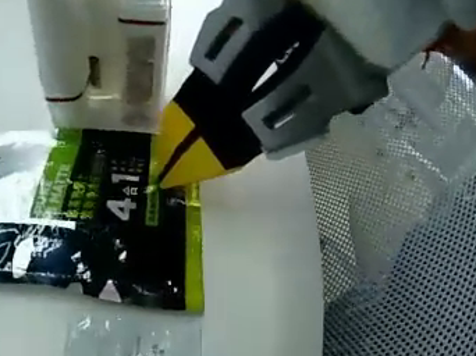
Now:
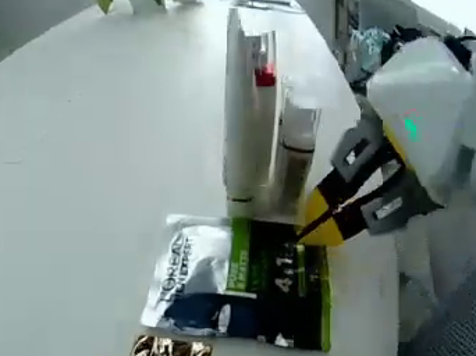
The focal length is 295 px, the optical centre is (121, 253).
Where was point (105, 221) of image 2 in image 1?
out of view
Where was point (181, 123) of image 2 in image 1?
hidden
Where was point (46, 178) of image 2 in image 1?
out of view
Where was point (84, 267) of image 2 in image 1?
out of view
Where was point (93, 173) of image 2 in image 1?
out of view
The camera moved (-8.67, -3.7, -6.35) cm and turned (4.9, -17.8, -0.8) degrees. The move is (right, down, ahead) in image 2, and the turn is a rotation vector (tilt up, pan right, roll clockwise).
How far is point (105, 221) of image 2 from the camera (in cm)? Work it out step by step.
In image 1: out of view, so can't triangulate
Depth by eye ≈ 31.3 cm
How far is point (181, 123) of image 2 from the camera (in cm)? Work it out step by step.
In image 1: hidden, so can't triangulate
Depth by eye ≈ 37.6 cm
